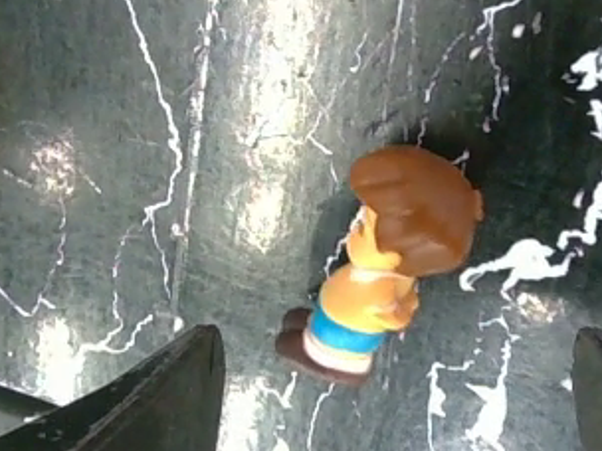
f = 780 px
Question: Okay, how far behind point [579, 196] does point [78, 230] sit, in cm?
Answer: Roughly 4.5 centimeters.

Question: closer to camera: point [339, 16] or point [139, 240]?
Answer: Point [339, 16].

Question: Tell which is farther away: point [173, 238] or point [488, 123].
Answer: Point [173, 238].

Question: What distance separates point [591, 182] from the camera, in cm?
Answer: Roughly 14.4 centimeters.

Question: I'm wondering how far point [488, 123] is from point [579, 196]. (Unit: cm)
Answer: Roughly 2.3 centimeters.

Question: Kindly provide the distance between point [173, 238] and point [591, 182]. (Unit: cm)
Answer: Roughly 9.3 centimeters.

